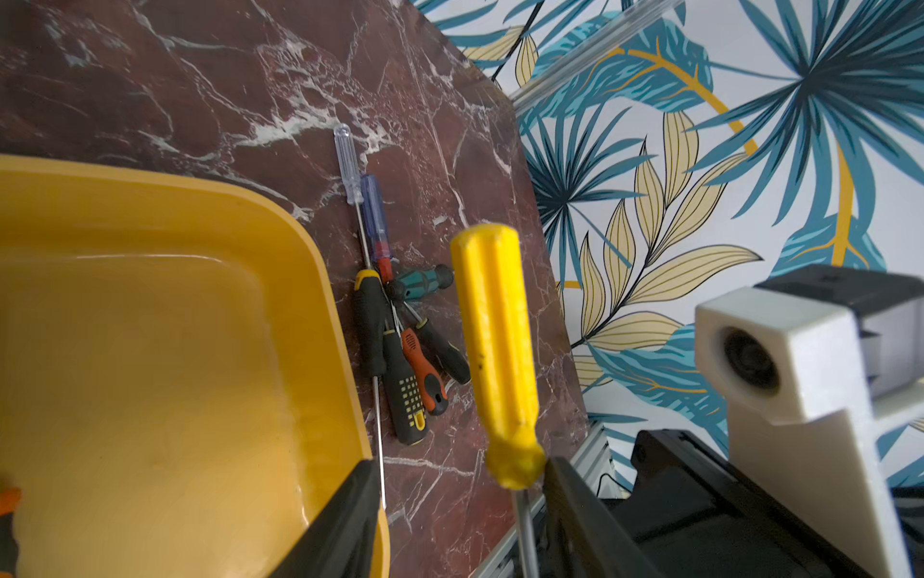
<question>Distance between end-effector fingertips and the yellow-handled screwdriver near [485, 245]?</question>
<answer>Something like 6.3 centimeters.</answer>
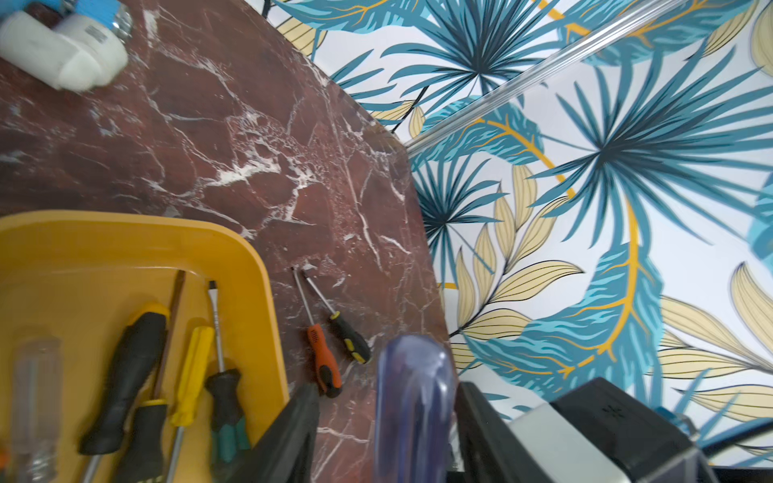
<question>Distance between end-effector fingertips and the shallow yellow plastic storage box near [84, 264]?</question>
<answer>Something like 23.3 centimeters.</answer>
